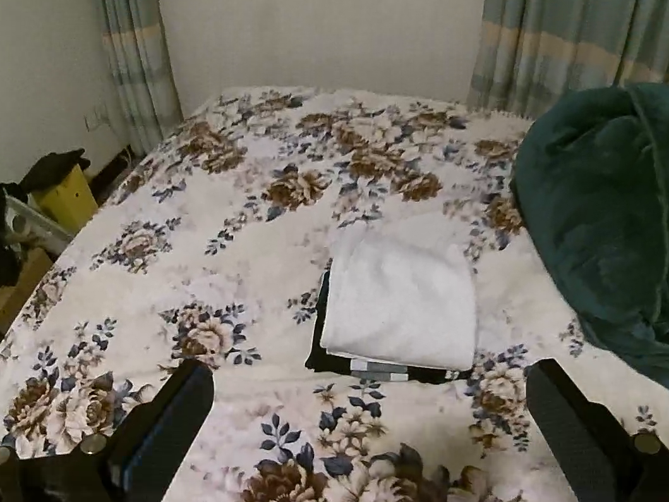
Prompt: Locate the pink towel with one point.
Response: Not in view.

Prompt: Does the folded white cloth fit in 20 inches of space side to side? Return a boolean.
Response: True

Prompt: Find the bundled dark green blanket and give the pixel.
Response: x=656, y=224

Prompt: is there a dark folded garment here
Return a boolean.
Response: True

